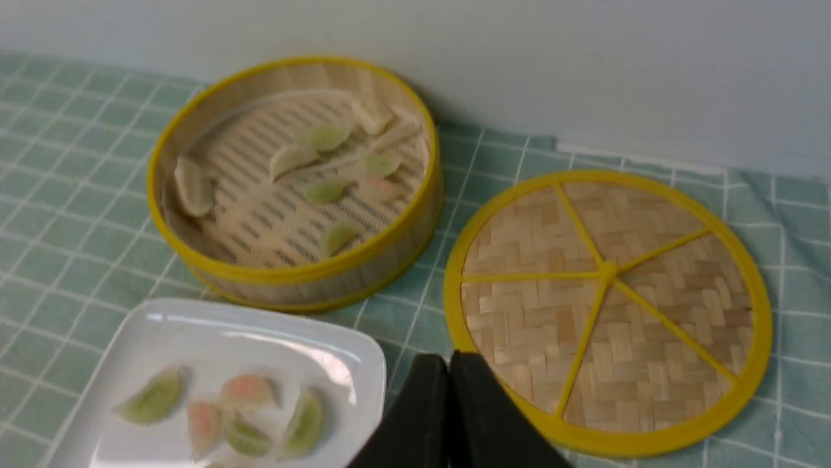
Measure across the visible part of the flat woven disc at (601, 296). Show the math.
Actual size ≈ 26.2 cm
Opposite edges: (499, 194), (728, 423)
Size in the image = √((728 - 499)² + (423 - 194)²) = 324 px
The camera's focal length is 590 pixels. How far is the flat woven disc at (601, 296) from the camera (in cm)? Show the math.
Depth = focal length · actual size / size in the image = 590 · 26.2 / 324 = 47.7 cm
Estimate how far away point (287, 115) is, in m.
0.613
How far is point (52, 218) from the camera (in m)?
0.594
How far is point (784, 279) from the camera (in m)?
0.496
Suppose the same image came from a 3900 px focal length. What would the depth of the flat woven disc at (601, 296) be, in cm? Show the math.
Depth = focal length · actual size / size in the image = 3900 · 26.2 / 324 = 315.4 cm
